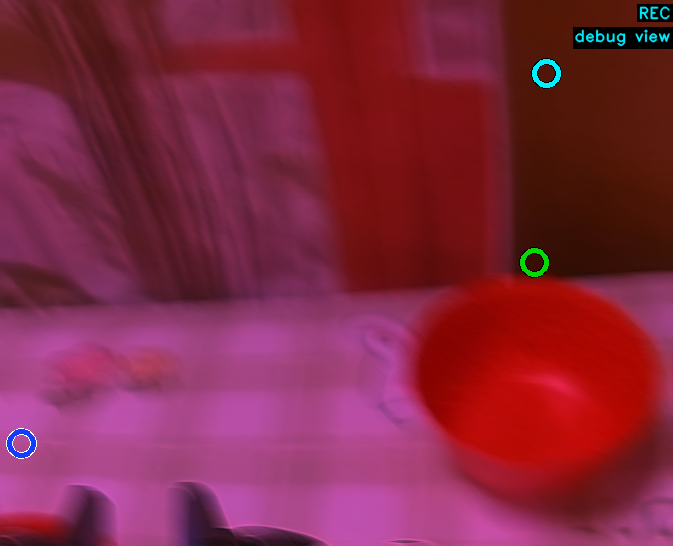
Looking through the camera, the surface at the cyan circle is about 15.0 inches away.
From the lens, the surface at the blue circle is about 14.0 inches away.
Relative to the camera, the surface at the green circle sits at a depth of 17.9 inches.
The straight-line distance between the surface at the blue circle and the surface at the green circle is 13.3 inches.
